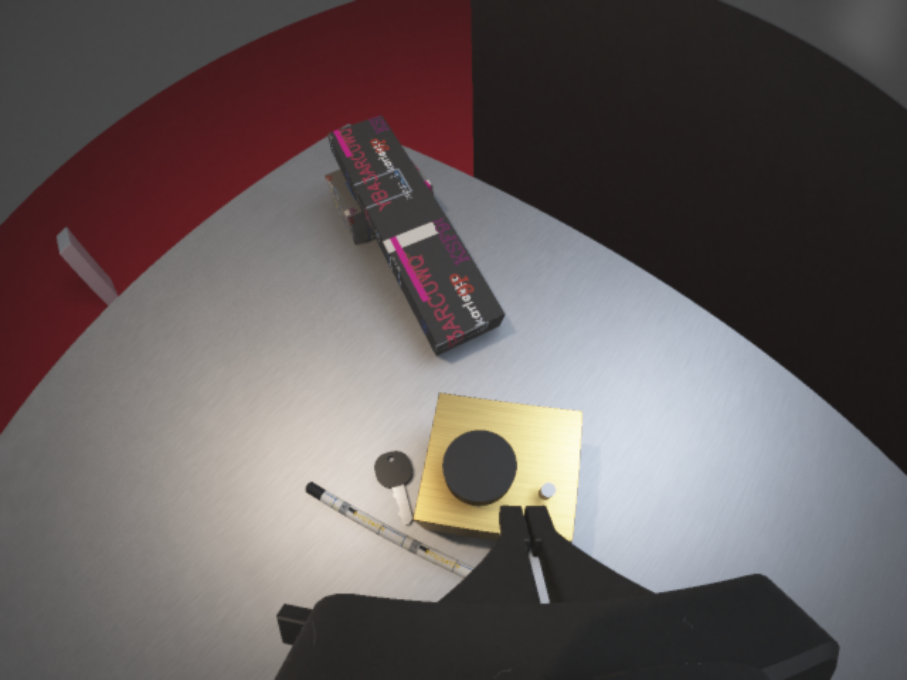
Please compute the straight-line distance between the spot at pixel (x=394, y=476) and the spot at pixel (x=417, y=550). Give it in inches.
2.0
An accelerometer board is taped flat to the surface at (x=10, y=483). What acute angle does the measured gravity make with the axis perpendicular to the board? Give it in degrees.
0
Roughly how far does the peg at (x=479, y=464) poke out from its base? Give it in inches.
0.6
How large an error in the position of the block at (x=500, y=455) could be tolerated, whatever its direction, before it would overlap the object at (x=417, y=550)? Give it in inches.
0.3
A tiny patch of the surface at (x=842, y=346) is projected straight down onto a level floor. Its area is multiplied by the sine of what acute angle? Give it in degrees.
0
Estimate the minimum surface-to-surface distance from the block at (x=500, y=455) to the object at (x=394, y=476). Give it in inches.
0.3
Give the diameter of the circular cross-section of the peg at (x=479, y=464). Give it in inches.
1.5
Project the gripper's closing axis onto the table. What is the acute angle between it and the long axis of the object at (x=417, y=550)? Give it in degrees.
23
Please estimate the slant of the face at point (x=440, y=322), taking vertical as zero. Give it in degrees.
76
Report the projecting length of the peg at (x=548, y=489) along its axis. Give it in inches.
0.4
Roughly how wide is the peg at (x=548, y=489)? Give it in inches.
0.3
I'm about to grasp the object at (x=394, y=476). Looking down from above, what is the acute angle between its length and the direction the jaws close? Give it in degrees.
71
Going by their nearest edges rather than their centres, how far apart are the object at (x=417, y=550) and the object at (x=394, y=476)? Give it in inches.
0.2
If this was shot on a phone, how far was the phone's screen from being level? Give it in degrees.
31
